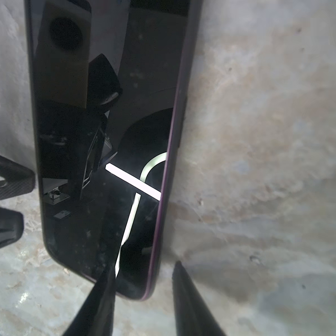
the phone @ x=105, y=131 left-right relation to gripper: Left
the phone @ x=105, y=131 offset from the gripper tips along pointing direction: 2.5 cm
